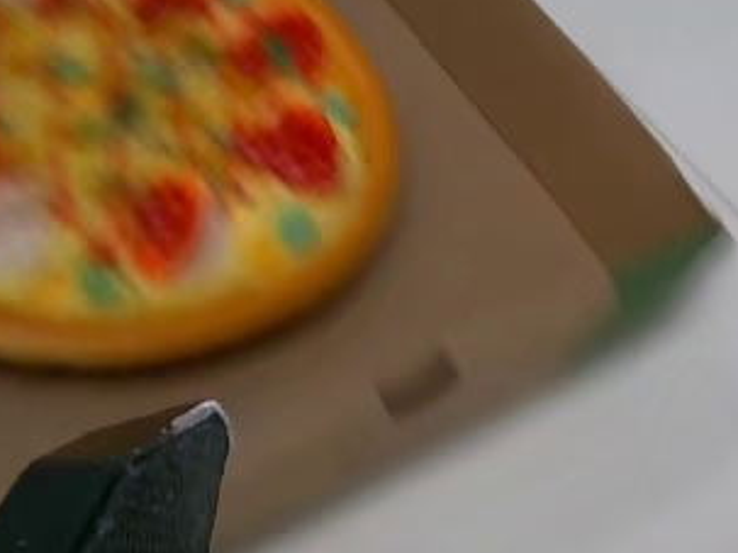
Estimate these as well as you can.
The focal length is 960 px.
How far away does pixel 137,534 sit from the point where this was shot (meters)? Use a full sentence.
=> From where the picture was taken, pixel 137,534 is about 0.077 m away.
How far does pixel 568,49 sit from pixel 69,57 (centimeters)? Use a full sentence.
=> Going straight from pixel 69,57 to pixel 568,49 covers 13.9 cm.
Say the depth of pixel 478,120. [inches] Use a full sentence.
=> The camera is separated from pixel 478,120 by 12.2 in.
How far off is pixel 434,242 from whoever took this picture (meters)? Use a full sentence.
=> The estimated depth of pixel 434,242 from the camera is 0.276 m.
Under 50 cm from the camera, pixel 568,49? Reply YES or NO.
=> YES.
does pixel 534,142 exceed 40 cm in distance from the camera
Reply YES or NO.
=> NO.
